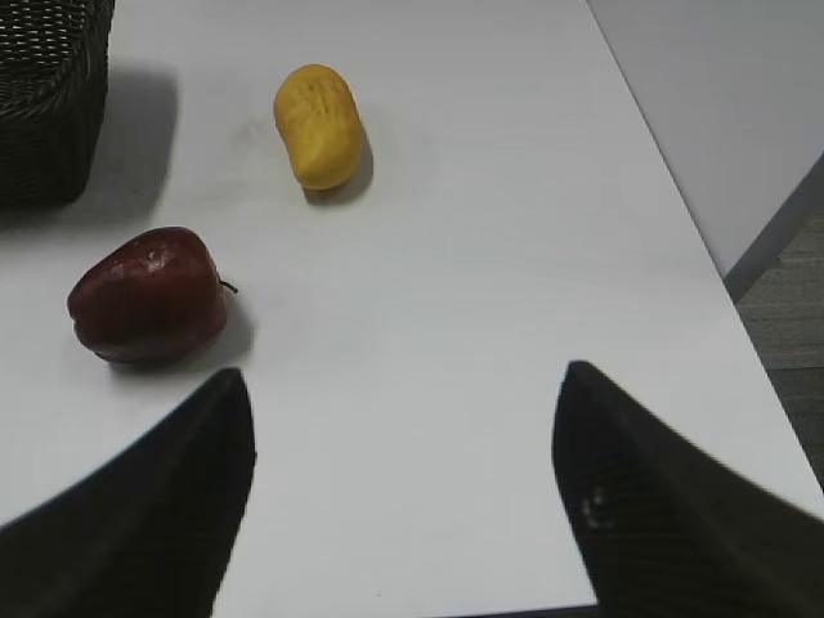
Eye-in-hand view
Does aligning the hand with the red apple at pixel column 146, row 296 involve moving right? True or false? False
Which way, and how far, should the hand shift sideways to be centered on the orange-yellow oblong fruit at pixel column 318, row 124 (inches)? 2.2 in left
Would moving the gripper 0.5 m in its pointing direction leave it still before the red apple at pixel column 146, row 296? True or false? False
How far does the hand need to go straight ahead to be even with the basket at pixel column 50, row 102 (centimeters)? Roughly 28.4 cm
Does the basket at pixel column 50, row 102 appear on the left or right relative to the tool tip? Left
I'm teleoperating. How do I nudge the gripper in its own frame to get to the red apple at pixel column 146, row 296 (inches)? 5.3 in left; 2.8 in down; 8.1 in forward
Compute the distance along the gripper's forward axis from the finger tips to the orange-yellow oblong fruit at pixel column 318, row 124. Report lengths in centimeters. Roughly 35.0 cm
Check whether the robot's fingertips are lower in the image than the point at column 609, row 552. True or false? False
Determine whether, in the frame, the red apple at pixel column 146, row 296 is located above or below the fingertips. Above
